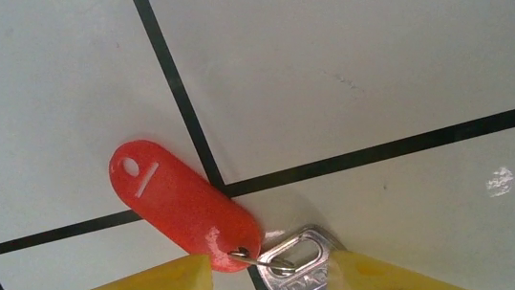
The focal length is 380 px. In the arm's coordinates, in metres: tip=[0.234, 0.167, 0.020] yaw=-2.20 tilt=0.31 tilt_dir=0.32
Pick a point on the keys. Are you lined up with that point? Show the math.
Keys: at (299, 264)
Spot straight below the gripper: (277, 250)
Error right in the image: about 0.006 m
Error up in the image: about -0.003 m
Image right, in the arm's axes = (cos(yaw), sin(yaw)) = (cos(-2.20), sin(-2.20)) = (-0.589, -0.808)
Image up, in the arm's axes = (-sin(yaw), cos(yaw)) = (0.808, -0.589)
Move = error right * image right + error up * image up = 0.006 * (-0.589, -0.808) + (-0.003) * (0.808, -0.589) = (-0.006, -0.003) m
Target = tip + move = (0.234, 0.167) + (-0.006, -0.003) = (0.228, 0.164) m
Distance to move = sqrt((-0.006)^2 + (-0.003)^2) = 0.007 m
Lined up (within 0.02 m)? 0.007 < 0.02, so yes
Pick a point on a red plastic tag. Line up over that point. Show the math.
Red plastic tag: at (180, 209)
Spot straight below the gripper: (277, 250)
Error right in the image: about -0.026 m
Error up in the image: about 0.011 m
Image right, in the arm's axes = (cos(yaw), sin(yaw)) = (cos(-2.20), sin(-2.20)) = (-0.589, -0.808)
Image up, in the arm's axes = (-sin(yaw), cos(yaw)) = (0.808, -0.589)
Move = error right * image right + error up * image up = -0.026 * (-0.589, -0.808) + 0.011 * (0.808, -0.589) = (0.024, 0.015) m
Target = tip + move = (0.234, 0.167) + (0.024, 0.015) = (0.258, 0.182) m
Distance to move = sqrt(0.024^2 + 0.015^2) = 0.028 m
Lined up already (within 0.02 m)? 0.028 >= 0.02, so no
